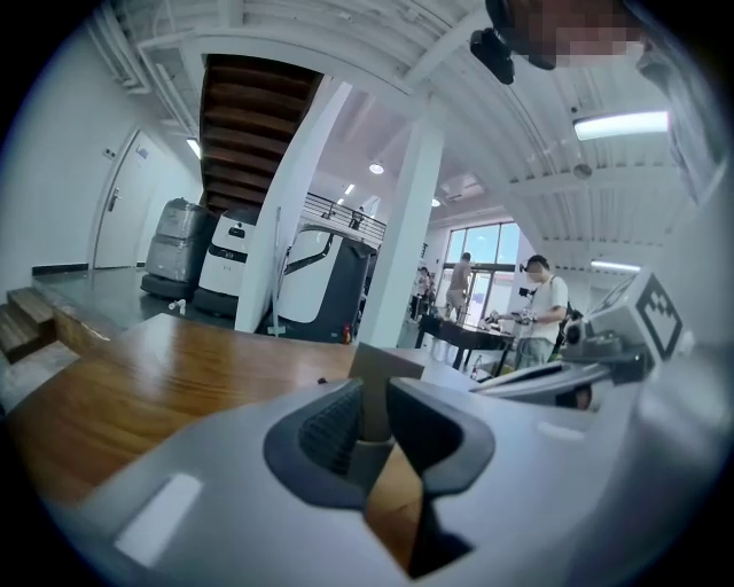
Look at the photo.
### Estimate the camera's range to the spot at pixel (x=392, y=281).
A: 77 cm B: 109 cm C: 153 cm
B

### What's the depth of the holder at (x=401, y=361) in this frame?
A: 18 cm B: 12 cm C: 8 cm D: 5 cm
A

### What is the distance between the camera and the spot at pixel (x=338, y=169)?
A: 509 cm B: 784 cm C: 331 cm
A

### Find the depth of the spot at pixel (x=458, y=154).
A: 103 cm B: 203 cm C: 144 cm
C

### Is the spot at pixel (x=438, y=257) nearer to the camera than the spot at pixel (x=401, y=177), or the other way round?
A: the spot at pixel (x=401, y=177) B: the spot at pixel (x=438, y=257)
A

### What distance is the spot at pixel (x=326, y=314) from the camera at?
A: 135 cm B: 83 cm
A

### What's the range from the camera to the spot at pixel (x=274, y=372)?
A: 32 cm B: 16 cm
A

